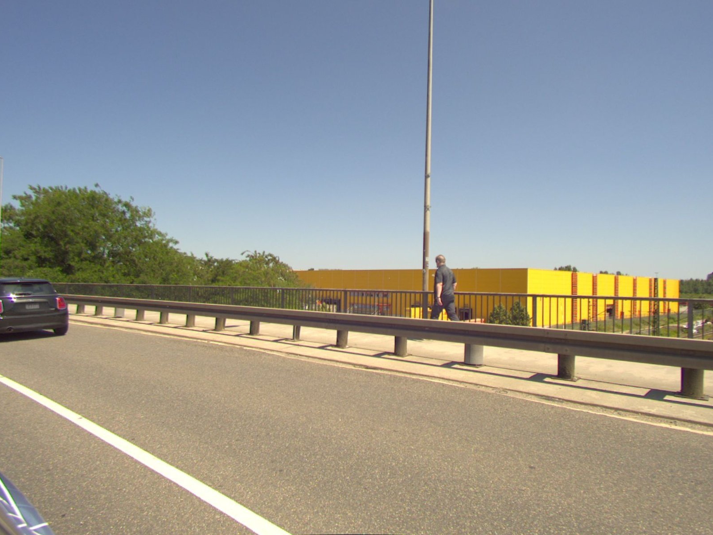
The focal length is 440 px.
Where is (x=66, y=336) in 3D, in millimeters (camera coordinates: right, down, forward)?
(-6904, 1604, 10559)

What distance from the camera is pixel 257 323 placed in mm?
9970

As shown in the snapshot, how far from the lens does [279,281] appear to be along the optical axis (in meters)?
46.0

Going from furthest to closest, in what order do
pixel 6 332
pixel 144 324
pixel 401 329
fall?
pixel 144 324 > pixel 6 332 > pixel 401 329

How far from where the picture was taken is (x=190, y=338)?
33.3ft

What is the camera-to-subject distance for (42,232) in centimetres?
3503

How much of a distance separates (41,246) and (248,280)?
1708 centimetres

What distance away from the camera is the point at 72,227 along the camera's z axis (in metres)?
30.0

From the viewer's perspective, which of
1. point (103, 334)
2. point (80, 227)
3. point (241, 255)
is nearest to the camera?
point (103, 334)

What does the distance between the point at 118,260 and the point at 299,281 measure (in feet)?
59.3

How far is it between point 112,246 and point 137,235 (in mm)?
4581

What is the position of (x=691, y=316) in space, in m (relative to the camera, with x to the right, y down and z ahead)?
(5.31, 0.76, 7.07)

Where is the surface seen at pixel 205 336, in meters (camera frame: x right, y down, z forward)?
(-3.39, 1.51, 9.98)

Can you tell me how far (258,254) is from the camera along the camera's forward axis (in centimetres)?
5075

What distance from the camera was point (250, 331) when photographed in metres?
10.7

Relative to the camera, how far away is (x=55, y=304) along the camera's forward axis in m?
9.81

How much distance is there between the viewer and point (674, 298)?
730cm

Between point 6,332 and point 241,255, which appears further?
point 241,255

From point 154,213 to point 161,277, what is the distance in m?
5.38

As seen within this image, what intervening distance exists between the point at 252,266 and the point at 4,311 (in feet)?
118

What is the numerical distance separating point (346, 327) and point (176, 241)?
32.8 metres

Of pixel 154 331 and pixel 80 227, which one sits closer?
pixel 154 331

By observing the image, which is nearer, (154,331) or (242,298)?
(154,331)
